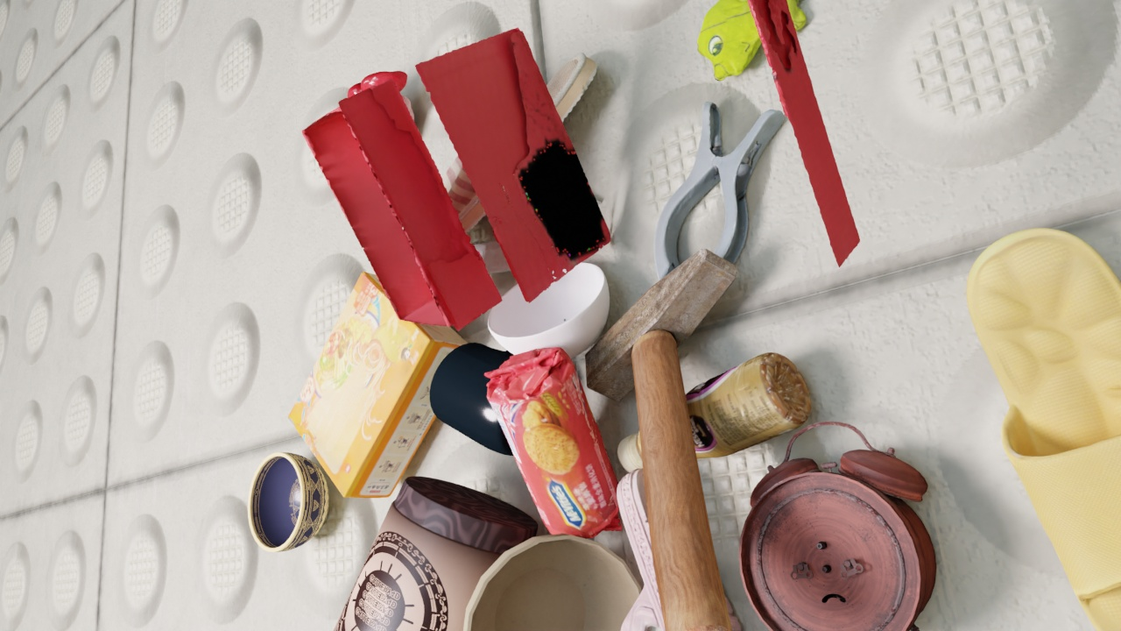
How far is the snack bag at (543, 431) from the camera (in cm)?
67.6
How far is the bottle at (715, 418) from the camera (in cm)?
63.1
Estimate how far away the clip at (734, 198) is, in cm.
66.5
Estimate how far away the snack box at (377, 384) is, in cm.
86.9
